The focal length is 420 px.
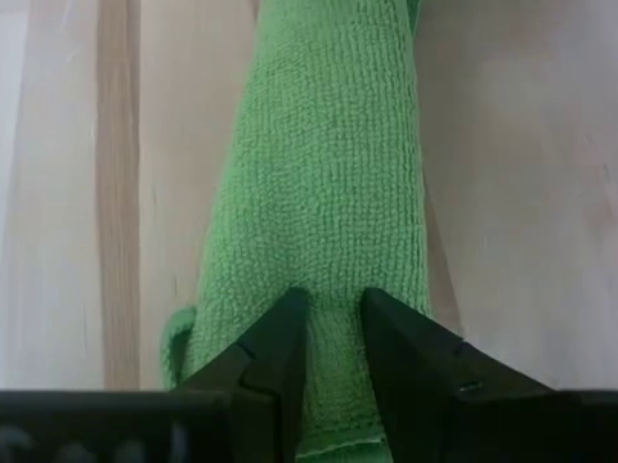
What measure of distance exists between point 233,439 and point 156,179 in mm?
115

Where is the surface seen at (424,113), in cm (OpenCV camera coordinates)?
(4.1, -4.2, 14.9)

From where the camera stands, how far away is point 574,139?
143mm

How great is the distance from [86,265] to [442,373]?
0.11m

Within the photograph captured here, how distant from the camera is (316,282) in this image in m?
0.11

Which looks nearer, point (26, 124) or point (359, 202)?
point (359, 202)

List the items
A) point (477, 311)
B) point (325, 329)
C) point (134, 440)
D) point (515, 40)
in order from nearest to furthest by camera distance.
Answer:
point (134, 440), point (325, 329), point (477, 311), point (515, 40)

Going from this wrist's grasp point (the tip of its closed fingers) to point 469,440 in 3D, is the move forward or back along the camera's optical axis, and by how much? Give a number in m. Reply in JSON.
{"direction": "back", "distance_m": 0.052}

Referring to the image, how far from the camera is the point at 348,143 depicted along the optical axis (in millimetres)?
118

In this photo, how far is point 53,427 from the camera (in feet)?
0.11

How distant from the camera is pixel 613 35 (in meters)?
0.16

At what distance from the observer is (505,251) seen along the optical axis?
0.436ft

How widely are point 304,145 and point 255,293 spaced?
43mm

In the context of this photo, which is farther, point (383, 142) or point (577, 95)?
point (577, 95)

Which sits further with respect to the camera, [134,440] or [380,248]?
[380,248]

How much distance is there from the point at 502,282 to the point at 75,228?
13.5 centimetres

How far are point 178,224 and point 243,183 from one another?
1.20 inches

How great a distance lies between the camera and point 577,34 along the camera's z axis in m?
0.16

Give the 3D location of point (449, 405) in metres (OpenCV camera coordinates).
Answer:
(0.021, 0.026, 0.063)

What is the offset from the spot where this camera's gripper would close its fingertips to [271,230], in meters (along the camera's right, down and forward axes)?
(-0.017, -0.019, 0.002)

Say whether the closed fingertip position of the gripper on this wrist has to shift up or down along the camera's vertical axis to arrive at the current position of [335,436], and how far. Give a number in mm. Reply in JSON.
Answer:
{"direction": "down", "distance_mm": 29}

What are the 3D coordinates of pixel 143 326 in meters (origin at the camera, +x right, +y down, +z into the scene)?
(-0.049, 0.028, 0.123)

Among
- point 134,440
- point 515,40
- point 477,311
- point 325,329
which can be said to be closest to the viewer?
point 134,440

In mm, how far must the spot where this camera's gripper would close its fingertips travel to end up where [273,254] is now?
21

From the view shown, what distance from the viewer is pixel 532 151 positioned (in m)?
0.14

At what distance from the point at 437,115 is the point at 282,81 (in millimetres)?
59

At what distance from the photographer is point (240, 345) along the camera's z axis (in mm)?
72
